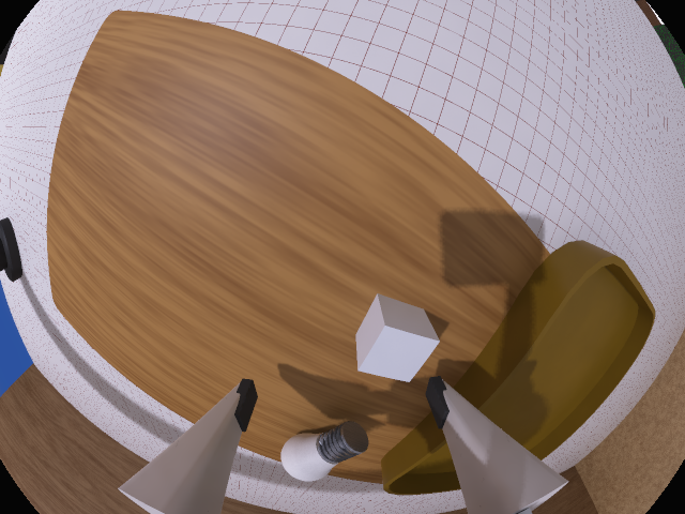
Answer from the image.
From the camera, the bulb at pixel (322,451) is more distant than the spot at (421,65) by 4.7 cm.
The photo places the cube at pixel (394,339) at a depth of 9.6 cm.
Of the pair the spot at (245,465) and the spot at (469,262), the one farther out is the spot at (245,465).
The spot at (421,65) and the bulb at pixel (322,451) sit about 22.4 cm from each other.
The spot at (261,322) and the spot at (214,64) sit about 13.5 cm from each other.
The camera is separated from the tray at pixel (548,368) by 14.1 cm.
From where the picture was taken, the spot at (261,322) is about 12.5 cm away.
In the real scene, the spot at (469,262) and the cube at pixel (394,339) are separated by 5.5 cm, point to point.
